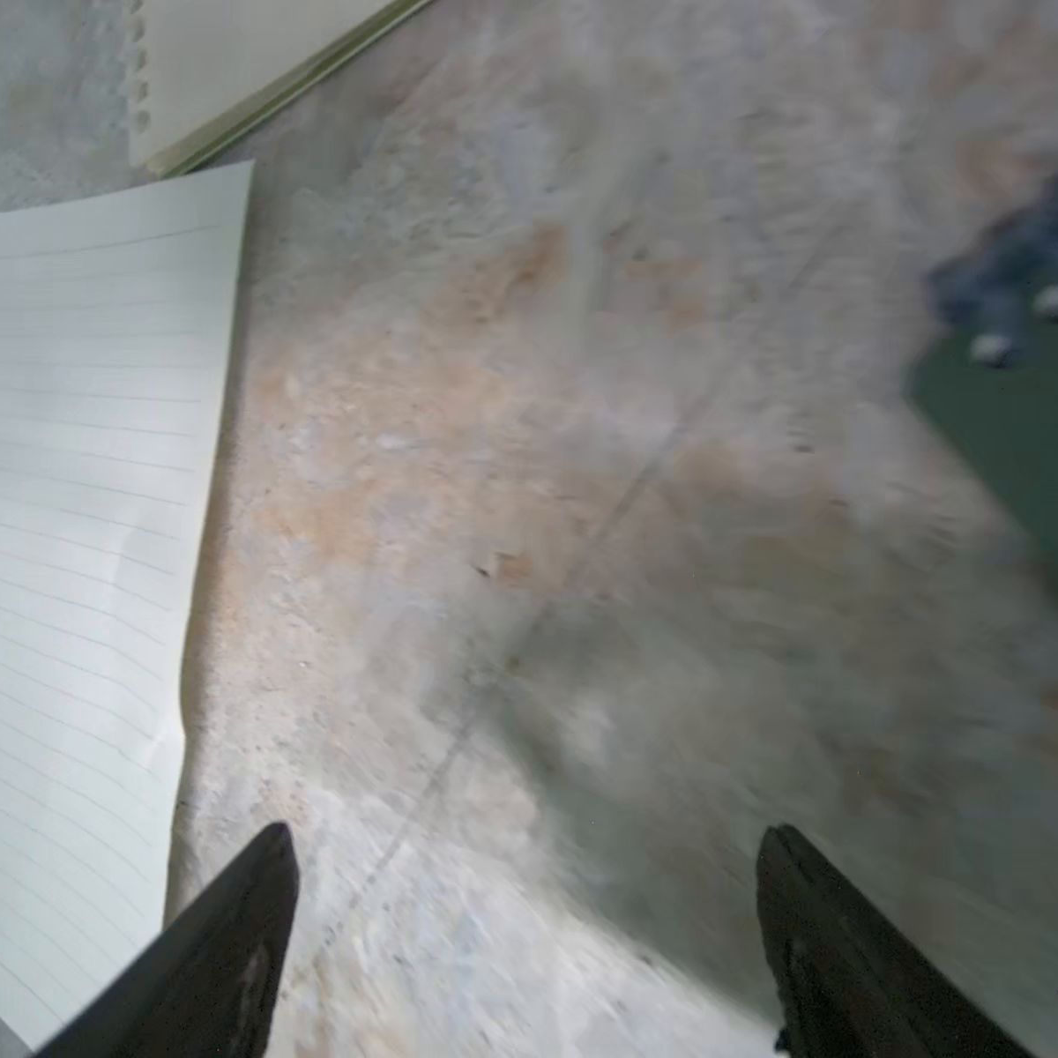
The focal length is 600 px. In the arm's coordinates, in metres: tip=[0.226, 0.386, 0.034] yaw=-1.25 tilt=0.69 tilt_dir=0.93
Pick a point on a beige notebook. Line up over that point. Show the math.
Beige notebook: pixel (225, 60)
Going straight down, the gripper lands at: (577, 805)
Error right in the picture ≈ -0.105 m
Error up in the picture ≈ 0.180 m
Picture right, in the arm's axes = (cos(yaw), sin(yaw)) = (cos(-1.25), sin(-1.25)) = (0.315, -0.949)
Picture up, in the arm's axes = (-sin(yaw), cos(yaw)) = (0.949, 0.315)
Move = error right × picture right + error up × picture up = -0.105 × (0.315, -0.949) + 0.180 × (0.949, 0.315) = (0.138, 0.156) m
Target = tip + move = (0.226, 0.386) + (0.138, 0.156) = (0.364, 0.542) m
Distance to move = √(0.138² + 0.156²) = 0.208 m
Lined up before moving (within 0.02 m)? 0.208 ≥ 0.02, so no
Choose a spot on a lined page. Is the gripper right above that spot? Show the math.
Lined page: pixel (78, 324)
Going straight down, the gripper lands at: (577, 805)
Error right in the picture ≈ -0.170 m
Error up in the picture ≈ 0.117 m
Picture right, in the arm's axes = (cos(yaw), sin(yaw)) = (cos(-1.25), sin(-1.25)) = (0.315, -0.949)
Picture up, in the arm's axes = (-sin(yaw), cos(yaw)) = (0.949, 0.315)
Move = error right × picture right + error up × picture up = -0.170 × (0.315, -0.949) + 0.117 × (0.949, 0.315) = (0.057, 0.198) m
Target = tip + move = (0.226, 0.386) + (0.057, 0.198) = (0.283, 0.584) m
Distance to move = √(0.057² + 0.198²) = 0.206 m
Lined up (within 0.02 m)? 0.206 ≥ 0.02, so no
